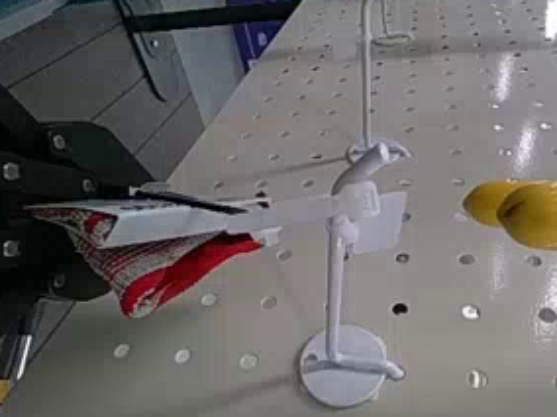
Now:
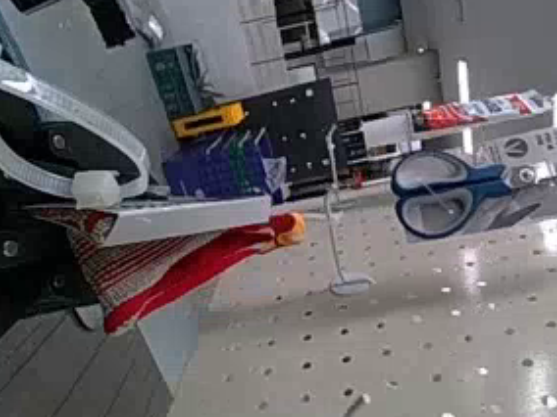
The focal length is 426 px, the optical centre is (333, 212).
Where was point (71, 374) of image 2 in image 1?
[145, 129]
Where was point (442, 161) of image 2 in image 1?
out of view
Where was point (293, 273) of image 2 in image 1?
[342, 32]
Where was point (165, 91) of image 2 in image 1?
out of view
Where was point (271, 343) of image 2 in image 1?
[316, 70]
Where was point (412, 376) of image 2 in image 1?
[430, 88]
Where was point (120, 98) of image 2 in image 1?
out of view
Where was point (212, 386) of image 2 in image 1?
[264, 88]
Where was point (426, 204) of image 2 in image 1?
out of view
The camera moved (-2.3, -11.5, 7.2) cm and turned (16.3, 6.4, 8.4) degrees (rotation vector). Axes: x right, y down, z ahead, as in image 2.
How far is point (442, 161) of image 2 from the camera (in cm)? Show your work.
Match in image 1: out of view, so can't triangulate
Depth ≈ 33.7 cm
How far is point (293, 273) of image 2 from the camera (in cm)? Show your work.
Match in image 1: (342, 32)
Lens distortion: small
With the camera's turn undone = (342, 32) rotated by (-16.3, -6.4, -8.4) degrees = (279, 166)
Shift in y = 166 - 273 = -107 px
Pixels from centre = 166 - 212 = -46 px
Depth = (focal length * move down - pixels from centre * move ahead) / shift = (426 * (-11.5) - (-46) * 7.2) / (-107) = (-4899 - (-331.2)) / (-107) = -4567.8 / (-107) = 42.7 cm
